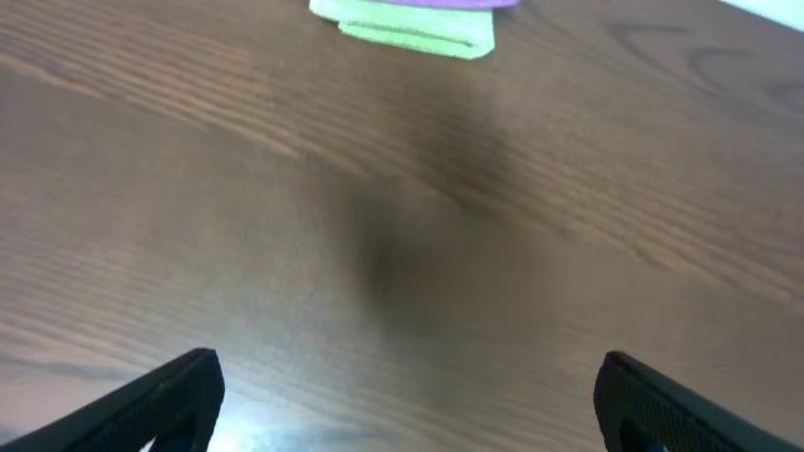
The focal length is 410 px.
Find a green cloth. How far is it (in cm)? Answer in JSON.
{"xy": [442, 32], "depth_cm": 35.8}
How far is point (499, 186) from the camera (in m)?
0.355
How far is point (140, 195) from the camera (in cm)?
29.6
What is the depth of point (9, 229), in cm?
27.4
